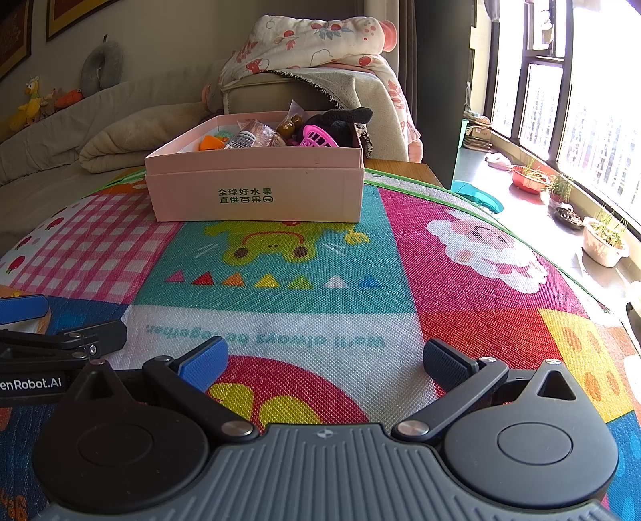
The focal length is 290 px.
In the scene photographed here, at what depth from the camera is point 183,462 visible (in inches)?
1.67

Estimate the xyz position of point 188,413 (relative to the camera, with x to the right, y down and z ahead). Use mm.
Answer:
(-33, 35, 60)

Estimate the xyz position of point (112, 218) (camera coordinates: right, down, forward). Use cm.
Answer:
(-24.9, -6.0, 28.2)

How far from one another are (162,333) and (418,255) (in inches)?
7.46

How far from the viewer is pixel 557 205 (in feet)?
5.14

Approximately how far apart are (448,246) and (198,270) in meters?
0.20

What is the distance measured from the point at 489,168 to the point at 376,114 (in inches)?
92.76

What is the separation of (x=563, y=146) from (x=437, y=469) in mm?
2858

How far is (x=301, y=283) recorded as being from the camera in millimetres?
198

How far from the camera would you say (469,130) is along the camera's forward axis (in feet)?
8.90

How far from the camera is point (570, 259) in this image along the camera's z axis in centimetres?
117.8

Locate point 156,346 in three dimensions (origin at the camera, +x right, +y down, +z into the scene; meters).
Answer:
(-0.099, 0.045, 0.152)

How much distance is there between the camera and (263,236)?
0.24 metres

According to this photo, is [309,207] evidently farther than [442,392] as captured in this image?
Yes

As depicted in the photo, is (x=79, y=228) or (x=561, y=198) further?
(x=561, y=198)

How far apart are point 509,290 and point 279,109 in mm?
390

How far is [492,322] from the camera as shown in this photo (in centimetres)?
16.7

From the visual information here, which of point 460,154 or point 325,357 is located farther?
point 460,154

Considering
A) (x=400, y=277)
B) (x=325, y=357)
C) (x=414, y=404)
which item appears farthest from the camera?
(x=400, y=277)

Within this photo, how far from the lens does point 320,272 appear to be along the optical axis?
0.682 feet

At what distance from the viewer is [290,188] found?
242mm

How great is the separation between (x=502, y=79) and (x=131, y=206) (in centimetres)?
378.5

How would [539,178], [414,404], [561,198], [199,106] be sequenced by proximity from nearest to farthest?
1. [414,404]
2. [199,106]
3. [561,198]
4. [539,178]
